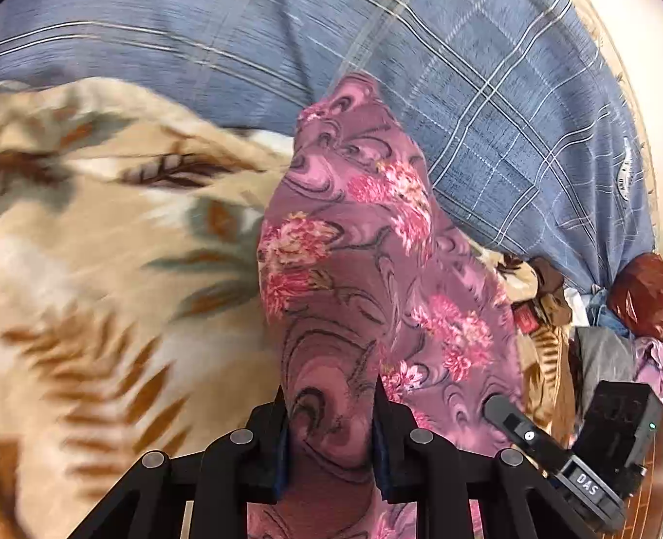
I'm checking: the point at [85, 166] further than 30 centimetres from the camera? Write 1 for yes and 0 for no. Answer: 0
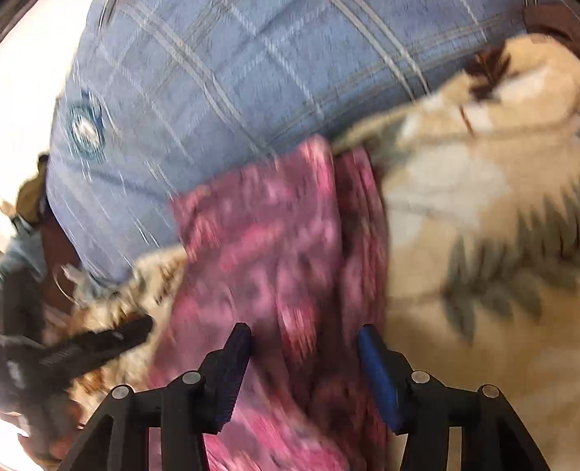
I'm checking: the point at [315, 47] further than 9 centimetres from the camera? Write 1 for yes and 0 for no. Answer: 1
